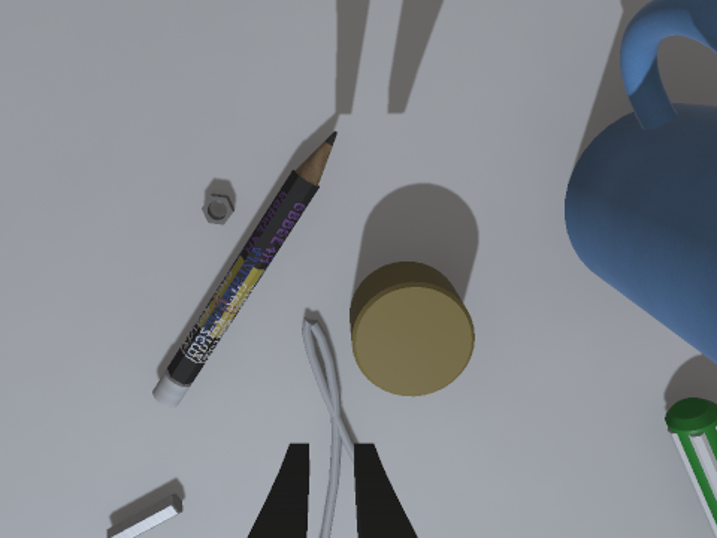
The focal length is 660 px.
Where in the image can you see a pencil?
(242, 277)

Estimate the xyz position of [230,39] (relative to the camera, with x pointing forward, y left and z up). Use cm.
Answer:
(21.8, 4.2, 7.6)

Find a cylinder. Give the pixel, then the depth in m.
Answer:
(410,329), 0.220 m

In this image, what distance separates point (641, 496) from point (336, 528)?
0.123 meters

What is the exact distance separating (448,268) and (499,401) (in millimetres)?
58

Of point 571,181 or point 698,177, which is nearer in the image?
point 698,177

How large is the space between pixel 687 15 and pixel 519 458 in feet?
0.570

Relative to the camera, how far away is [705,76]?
0.229m

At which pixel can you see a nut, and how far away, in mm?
[211,215], 231 mm

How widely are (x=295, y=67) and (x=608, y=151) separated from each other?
105 mm

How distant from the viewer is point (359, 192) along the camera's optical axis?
0.768 feet

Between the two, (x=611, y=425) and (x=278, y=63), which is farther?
(x=611, y=425)

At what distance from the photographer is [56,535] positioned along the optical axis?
10.57 inches

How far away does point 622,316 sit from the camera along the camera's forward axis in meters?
0.251

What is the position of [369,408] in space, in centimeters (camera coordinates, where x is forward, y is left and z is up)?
(25.8, -0.4, -5.4)

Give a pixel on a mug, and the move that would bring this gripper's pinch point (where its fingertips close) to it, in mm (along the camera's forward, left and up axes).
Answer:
[702,198], offset (-14, -87, 65)

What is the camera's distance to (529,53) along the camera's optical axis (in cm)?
22.4

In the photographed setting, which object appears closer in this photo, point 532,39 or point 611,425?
point 532,39

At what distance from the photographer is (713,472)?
0.817 feet

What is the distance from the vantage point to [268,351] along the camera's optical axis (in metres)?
0.250

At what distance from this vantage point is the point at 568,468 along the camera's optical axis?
0.269 meters
